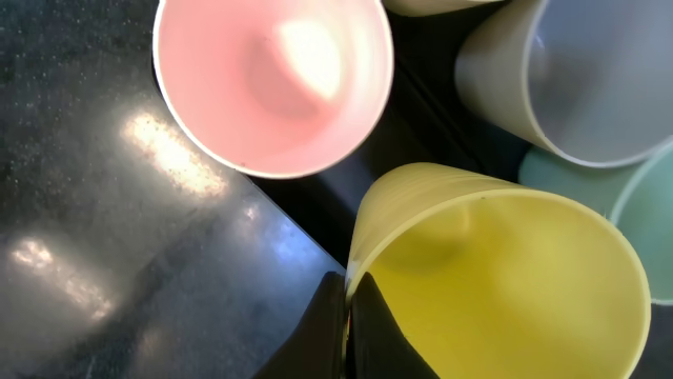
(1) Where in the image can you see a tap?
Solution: tap not found
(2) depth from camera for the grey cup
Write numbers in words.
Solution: seventeen centimetres
